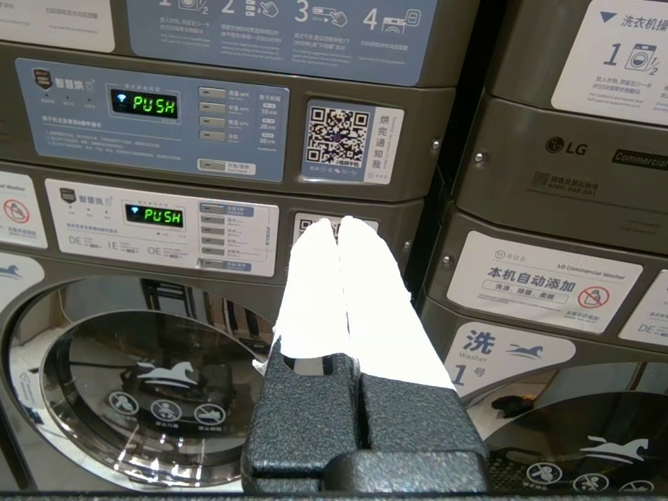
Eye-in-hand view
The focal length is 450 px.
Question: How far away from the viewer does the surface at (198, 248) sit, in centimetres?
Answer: 55cm

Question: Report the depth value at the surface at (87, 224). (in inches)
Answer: 21in

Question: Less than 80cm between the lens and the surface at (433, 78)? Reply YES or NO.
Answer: YES

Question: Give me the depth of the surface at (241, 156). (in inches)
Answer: 19in

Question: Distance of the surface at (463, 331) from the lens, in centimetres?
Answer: 60cm

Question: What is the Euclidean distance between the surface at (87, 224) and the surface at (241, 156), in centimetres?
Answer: 22cm

